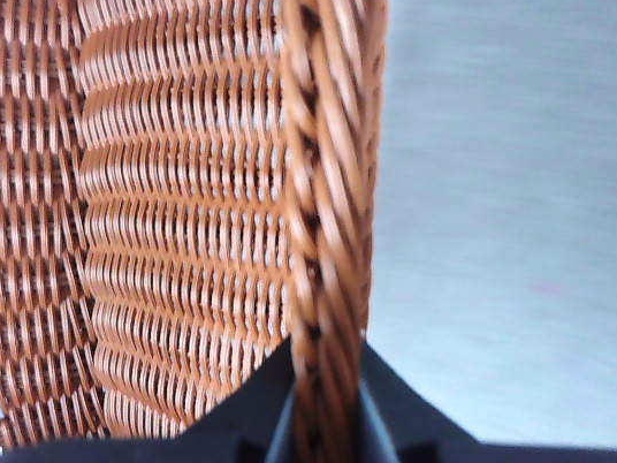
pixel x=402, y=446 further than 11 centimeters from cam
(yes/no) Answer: No
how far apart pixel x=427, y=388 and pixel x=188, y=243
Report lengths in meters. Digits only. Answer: 0.23
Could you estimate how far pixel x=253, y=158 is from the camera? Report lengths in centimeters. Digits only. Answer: 21
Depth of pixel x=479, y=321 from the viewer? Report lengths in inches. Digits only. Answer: 14
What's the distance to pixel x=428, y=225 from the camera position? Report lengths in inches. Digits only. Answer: 15
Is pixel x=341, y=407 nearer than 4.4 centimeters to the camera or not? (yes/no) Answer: No
